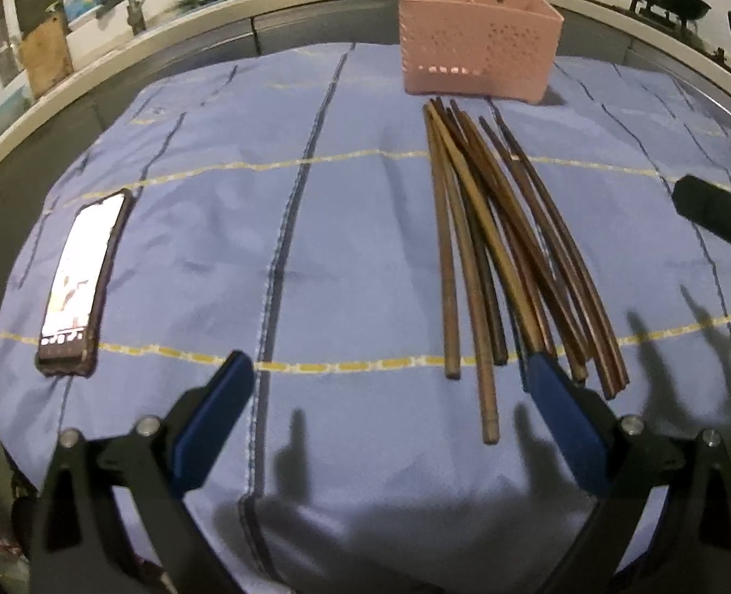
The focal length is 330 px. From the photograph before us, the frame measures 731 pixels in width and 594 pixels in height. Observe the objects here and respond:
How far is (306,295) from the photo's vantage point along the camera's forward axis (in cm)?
17.2

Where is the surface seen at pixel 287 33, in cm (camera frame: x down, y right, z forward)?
(-53.3, -17.3, 51.2)

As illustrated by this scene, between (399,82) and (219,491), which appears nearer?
(219,491)

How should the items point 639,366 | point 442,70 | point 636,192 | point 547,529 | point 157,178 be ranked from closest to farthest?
1. point 547,529
2. point 639,366
3. point 636,192
4. point 157,178
5. point 442,70

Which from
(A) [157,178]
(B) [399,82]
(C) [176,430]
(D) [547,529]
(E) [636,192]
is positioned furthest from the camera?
(B) [399,82]

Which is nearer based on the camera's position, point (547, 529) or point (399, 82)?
point (547, 529)

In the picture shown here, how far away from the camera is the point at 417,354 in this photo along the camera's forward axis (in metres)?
0.152

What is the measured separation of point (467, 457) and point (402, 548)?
49 millimetres

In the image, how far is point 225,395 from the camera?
0.090 metres

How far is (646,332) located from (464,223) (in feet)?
0.431

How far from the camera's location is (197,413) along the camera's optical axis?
7.7 cm

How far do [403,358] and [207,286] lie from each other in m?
0.116

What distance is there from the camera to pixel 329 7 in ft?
1.625

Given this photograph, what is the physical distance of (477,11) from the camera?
198 mm

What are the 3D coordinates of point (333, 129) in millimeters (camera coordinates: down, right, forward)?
(-137, -28, 249)

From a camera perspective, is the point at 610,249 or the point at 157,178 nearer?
the point at 610,249

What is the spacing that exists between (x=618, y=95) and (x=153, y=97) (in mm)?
684

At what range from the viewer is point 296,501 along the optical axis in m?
0.121

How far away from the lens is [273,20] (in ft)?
1.574

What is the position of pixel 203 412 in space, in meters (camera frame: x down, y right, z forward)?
(0.032, -0.044, 0.078)

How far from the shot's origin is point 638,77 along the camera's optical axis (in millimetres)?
338
